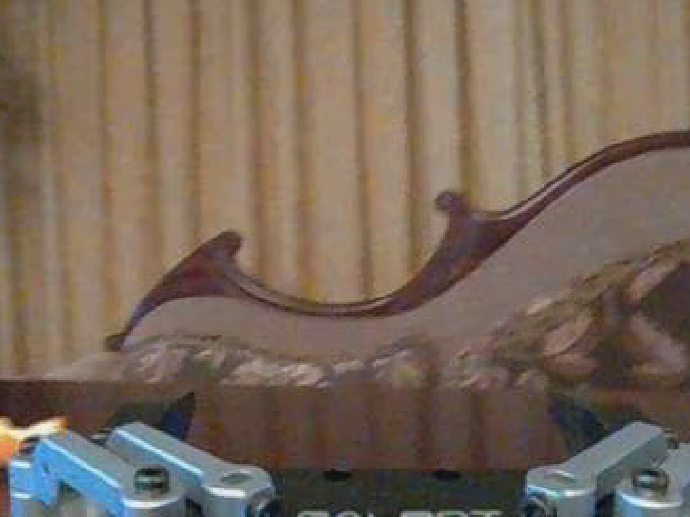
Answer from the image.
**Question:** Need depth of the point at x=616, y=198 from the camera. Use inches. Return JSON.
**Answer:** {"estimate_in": 63.4}

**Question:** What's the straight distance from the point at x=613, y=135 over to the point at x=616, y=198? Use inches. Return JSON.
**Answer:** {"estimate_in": 23.4}

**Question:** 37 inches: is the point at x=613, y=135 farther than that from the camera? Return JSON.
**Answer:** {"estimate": true}

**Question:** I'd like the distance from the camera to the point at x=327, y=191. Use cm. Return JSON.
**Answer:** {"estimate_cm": 230.5}

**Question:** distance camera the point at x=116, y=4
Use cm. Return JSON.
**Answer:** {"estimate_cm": 242.1}

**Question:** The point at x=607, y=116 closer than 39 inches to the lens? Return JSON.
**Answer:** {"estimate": false}

